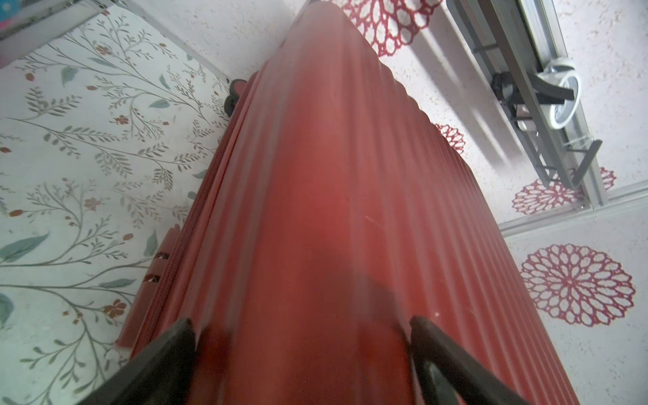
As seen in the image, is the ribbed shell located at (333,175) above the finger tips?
Yes.

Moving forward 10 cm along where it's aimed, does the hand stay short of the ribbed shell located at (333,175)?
No.

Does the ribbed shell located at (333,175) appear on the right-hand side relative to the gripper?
Yes.

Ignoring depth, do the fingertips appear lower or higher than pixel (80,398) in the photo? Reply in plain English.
In the photo, the fingertips appear higher than pixel (80,398).

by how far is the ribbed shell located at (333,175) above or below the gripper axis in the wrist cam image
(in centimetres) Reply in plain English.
Should be 4.4 cm up.

